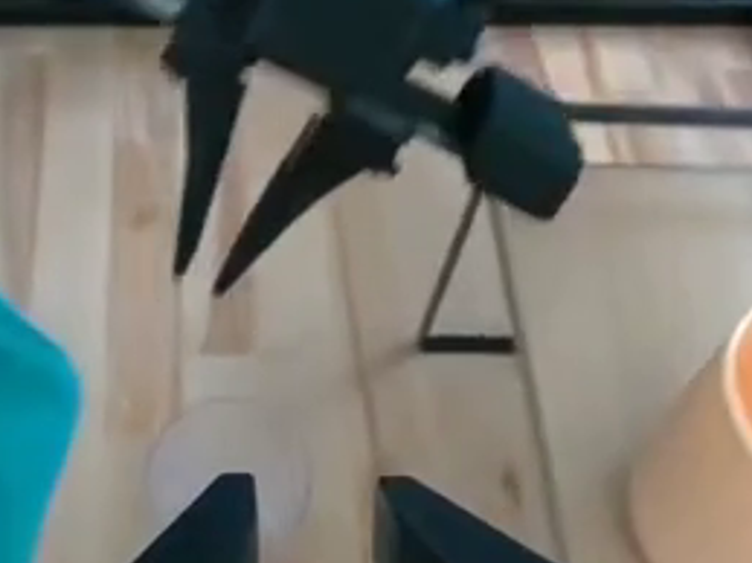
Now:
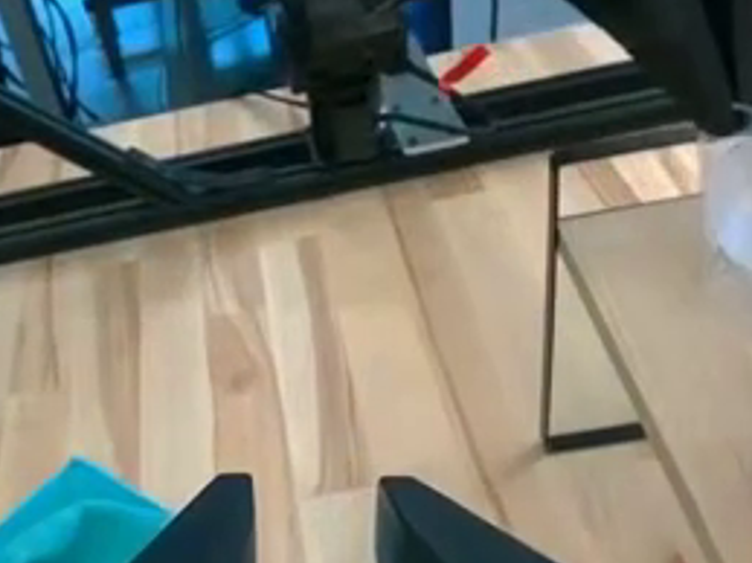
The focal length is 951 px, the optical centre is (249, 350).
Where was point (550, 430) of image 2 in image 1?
[429, 332]
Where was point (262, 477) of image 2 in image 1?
[153, 324]
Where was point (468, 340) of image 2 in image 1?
[370, 222]
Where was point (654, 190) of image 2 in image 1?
[569, 85]
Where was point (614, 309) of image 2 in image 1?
[525, 275]
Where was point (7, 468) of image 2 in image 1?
out of view
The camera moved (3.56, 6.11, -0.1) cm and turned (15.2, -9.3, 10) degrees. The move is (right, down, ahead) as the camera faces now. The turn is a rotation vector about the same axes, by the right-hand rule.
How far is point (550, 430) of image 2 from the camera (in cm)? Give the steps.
In image 1: (429, 332)
Lens distortion: small
With the camera's turn undone = (429, 332) rotated by (-15.2, 9.3, -10) degrees = (619, 545)
Shift in y = 545 - 430 = 115 px
Pixels from centre = 545 - 350 = 195 px
Depth = (focal length * move down - pixels from centre * move ahead) / shift = (951 * 6.11 - 195 * (-0.1)) / 115 = (5810.61 - (-19.5)) / 115 = 5830.11 / 115 = 50.7 cm
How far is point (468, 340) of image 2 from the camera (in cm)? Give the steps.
In image 1: (370, 222)
Lens distortion: small
With the camera's turn undone = (370, 222) rotated by (-15.2, 9.3, -10) degrees = (528, 441)
Shift in y = 441 - 340 = 101 px
Pixels from centre = 441 - 350 = 91 px
Depth = (focal length * move down - pixels from centre * move ahead) / shift = (951 * 6.11 - 91 * (-0.1)) / 101 = (5810.61 - (-9.1)) / 101 = 5819.71 / 101 = 57.6 cm
